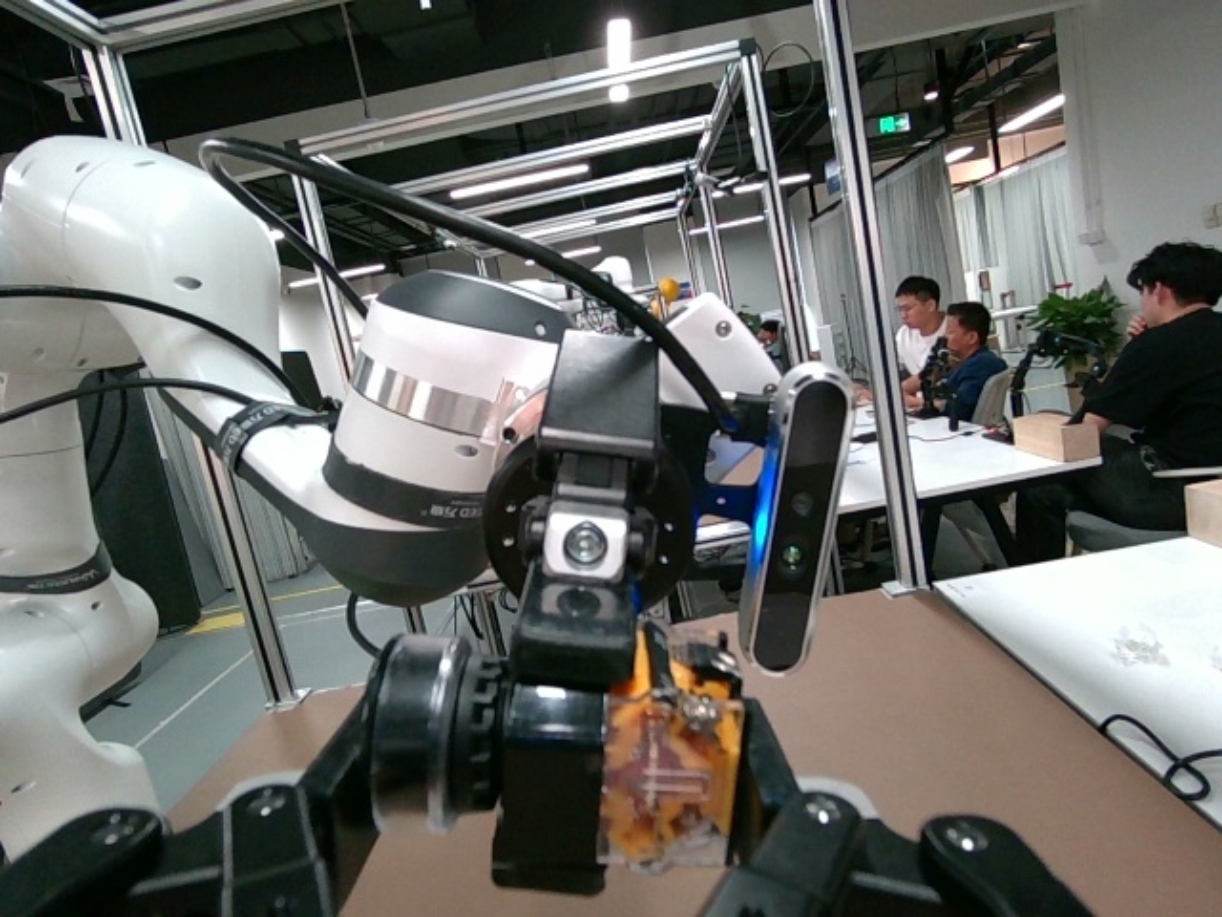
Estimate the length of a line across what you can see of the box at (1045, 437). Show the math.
True size ≈ 24.3 cm
Edges: (1014, 437), (1098, 437)
Size in the image = 1098 - 1014 = 84 px
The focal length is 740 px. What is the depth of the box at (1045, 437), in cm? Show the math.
Depth = focal length · true size / size in the image = 740 · 24.3 / 84 = 214.1 cm
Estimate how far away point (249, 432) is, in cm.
36.3
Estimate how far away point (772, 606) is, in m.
0.239
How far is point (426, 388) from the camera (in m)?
0.291
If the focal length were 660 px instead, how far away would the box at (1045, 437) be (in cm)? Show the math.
Depth = focal length · true size / size in the image = 660 · 24.3 / 84 = 190.9 cm
